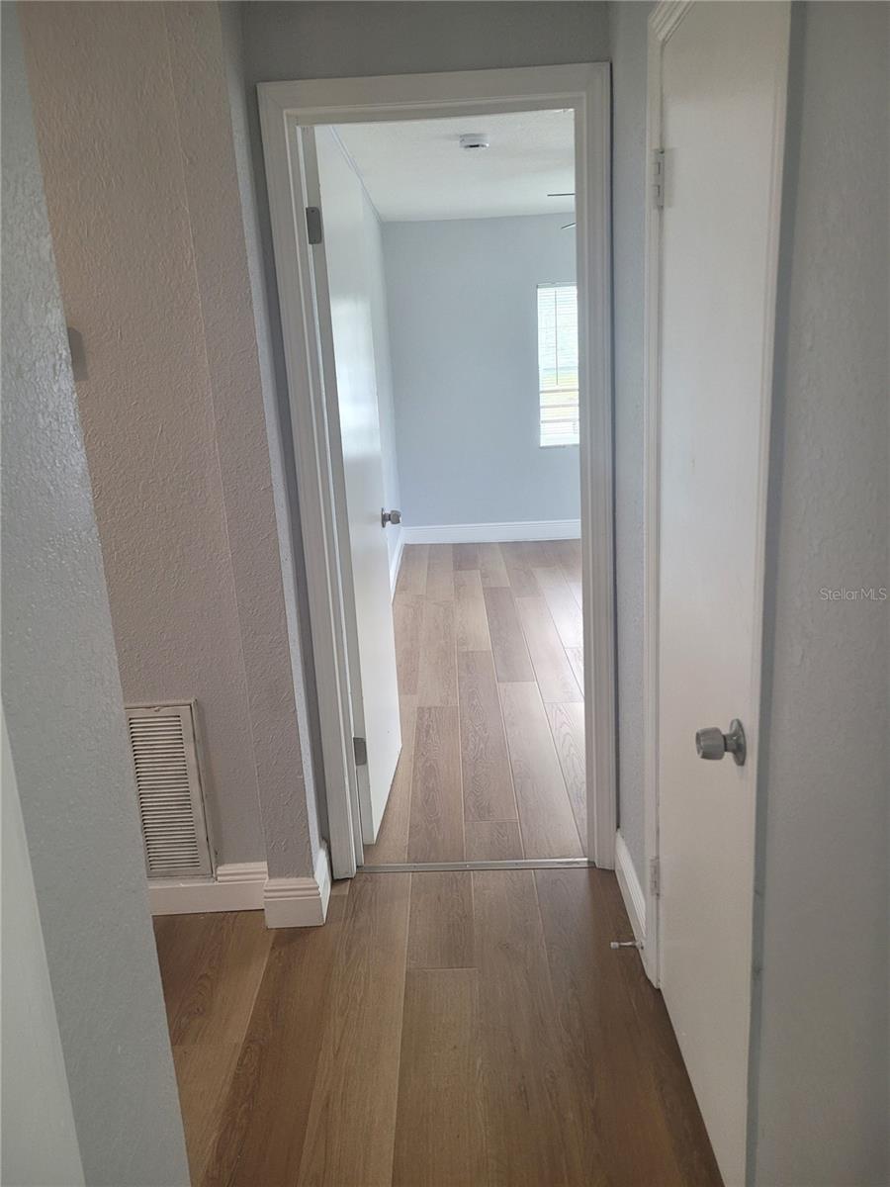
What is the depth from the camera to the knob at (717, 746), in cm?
135.1
